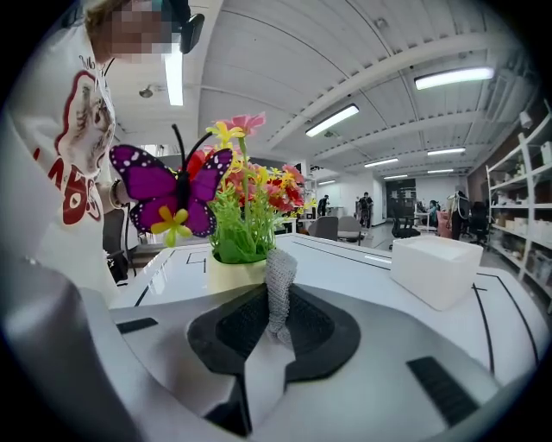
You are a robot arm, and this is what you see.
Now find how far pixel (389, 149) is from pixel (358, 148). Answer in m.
1.306 m
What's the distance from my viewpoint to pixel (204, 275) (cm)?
23.5 cm
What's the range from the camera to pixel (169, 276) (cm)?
21.4 cm
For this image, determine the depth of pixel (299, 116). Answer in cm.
231.5 cm
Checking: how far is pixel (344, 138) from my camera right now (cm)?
307.8 cm
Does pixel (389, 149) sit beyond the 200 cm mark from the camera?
yes
